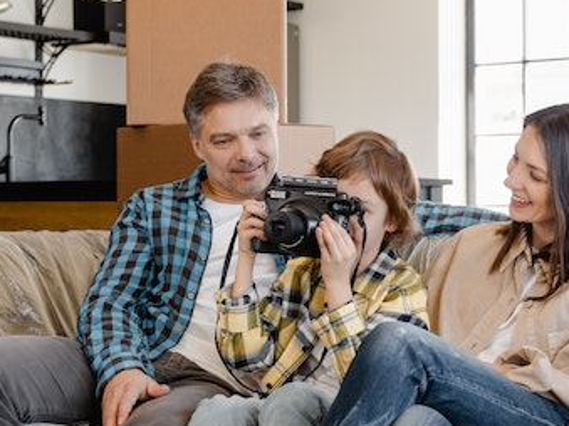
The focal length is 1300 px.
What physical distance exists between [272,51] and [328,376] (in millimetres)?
1159

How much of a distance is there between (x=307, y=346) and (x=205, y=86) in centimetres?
53

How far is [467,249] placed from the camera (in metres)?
2.13

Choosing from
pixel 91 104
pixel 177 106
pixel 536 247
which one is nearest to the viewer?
pixel 536 247

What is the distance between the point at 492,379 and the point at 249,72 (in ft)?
2.67

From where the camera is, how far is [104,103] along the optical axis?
6465mm

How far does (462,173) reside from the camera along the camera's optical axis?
665cm

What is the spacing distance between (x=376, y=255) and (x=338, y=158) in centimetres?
17

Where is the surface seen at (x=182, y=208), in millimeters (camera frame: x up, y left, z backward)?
(7, 179, -2273)

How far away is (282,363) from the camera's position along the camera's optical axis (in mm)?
2023

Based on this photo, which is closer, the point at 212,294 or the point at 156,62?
the point at 212,294

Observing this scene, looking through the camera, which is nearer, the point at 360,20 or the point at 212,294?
the point at 212,294

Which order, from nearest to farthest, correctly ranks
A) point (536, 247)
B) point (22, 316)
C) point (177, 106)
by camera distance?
point (536, 247)
point (22, 316)
point (177, 106)

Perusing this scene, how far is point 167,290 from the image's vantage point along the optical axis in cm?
224

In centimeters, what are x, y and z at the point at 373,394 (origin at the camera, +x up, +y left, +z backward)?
(-23, -11, -167)

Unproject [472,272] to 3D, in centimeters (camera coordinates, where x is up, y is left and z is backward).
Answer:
(-10, -30, -208)

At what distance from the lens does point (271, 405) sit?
71.7 inches

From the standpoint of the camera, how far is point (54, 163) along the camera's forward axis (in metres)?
6.16

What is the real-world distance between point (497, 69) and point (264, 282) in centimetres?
465

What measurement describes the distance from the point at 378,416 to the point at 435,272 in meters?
0.53

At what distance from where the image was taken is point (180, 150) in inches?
116

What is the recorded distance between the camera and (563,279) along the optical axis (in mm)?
1892

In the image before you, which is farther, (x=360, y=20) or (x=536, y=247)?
(x=360, y=20)
